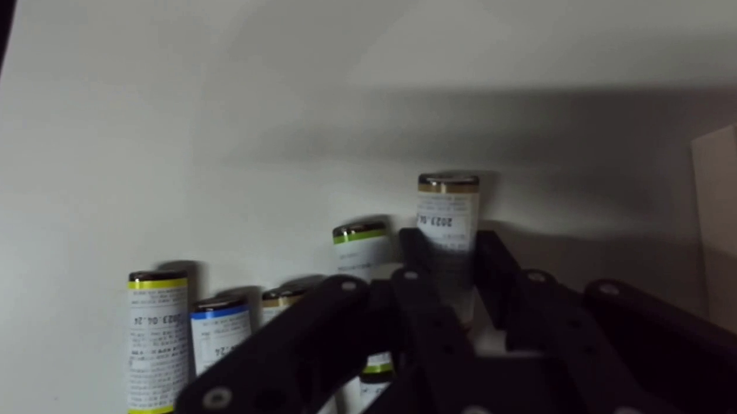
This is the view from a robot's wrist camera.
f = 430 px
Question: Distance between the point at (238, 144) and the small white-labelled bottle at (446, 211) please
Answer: 10.8 centimetres.

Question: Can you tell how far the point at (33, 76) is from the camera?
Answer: 22.3 centimetres.

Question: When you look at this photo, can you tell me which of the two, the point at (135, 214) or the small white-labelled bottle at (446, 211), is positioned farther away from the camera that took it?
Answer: The point at (135, 214).

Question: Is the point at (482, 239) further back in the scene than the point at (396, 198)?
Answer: Nope.

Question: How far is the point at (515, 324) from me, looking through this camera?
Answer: 12.6 centimetres.

